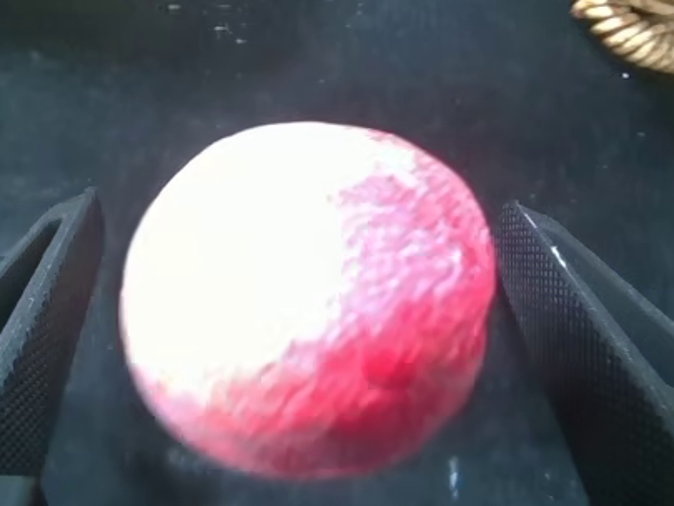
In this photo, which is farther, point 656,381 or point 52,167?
point 52,167

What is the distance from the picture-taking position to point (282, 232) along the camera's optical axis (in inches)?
3.08

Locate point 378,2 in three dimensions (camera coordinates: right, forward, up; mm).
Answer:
(10, 138, 64)

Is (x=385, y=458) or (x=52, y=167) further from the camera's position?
(x=52, y=167)

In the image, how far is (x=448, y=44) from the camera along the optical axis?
14.0cm

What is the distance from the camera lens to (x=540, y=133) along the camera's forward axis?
0.472ft

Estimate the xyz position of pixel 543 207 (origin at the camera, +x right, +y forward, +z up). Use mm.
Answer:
(51, 145, 12)

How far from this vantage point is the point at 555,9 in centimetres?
14.3

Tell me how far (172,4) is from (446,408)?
0.380ft

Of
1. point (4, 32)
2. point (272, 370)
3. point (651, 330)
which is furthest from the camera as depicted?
point (4, 32)

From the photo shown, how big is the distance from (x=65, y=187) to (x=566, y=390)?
123 millimetres

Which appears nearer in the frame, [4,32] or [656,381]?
[656,381]

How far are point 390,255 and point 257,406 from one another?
29 millimetres

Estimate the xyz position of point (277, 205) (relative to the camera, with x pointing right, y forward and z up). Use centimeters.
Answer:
(-0.9, 8.0, 0.7)

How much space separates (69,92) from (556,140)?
0.412 feet

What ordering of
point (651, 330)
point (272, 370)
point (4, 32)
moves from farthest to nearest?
point (4, 32) → point (651, 330) → point (272, 370)

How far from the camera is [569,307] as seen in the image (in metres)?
0.103

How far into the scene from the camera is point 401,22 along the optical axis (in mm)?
139

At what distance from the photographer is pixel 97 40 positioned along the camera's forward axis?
0.132 metres

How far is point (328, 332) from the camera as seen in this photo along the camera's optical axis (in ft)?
0.246

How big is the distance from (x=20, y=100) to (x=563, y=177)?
0.141m

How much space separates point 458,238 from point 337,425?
0.107 feet

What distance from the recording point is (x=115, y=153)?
0.134 meters
